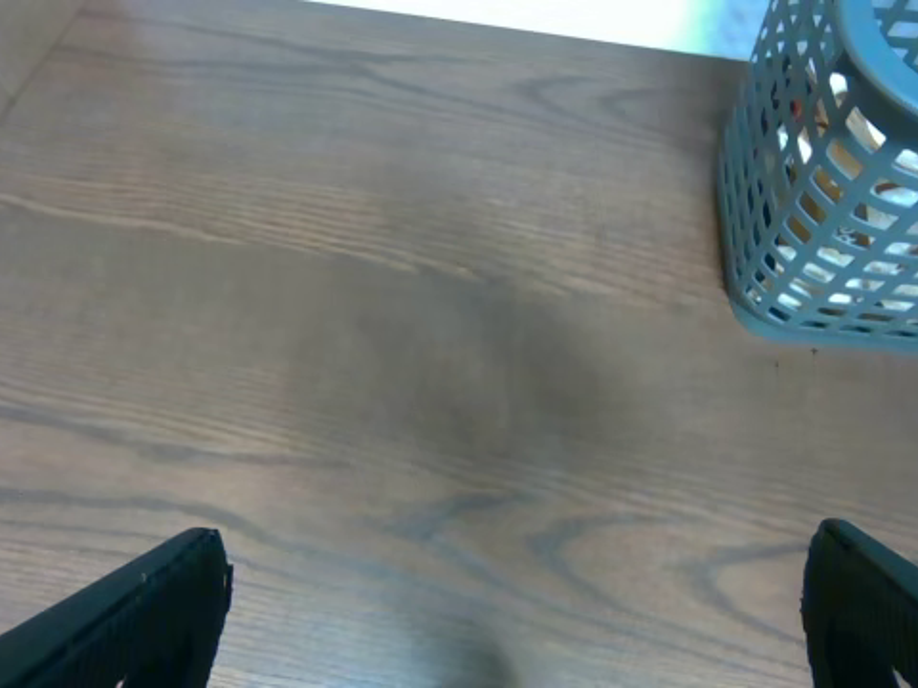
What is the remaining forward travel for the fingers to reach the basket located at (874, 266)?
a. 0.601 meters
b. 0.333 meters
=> b
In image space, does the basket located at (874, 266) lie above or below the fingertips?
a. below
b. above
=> b
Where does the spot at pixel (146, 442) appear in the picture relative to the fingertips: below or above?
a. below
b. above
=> b
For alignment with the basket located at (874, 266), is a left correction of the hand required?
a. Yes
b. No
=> b
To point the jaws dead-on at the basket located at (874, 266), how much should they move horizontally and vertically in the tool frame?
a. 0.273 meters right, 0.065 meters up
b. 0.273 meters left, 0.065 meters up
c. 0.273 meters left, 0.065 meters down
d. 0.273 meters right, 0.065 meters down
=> d
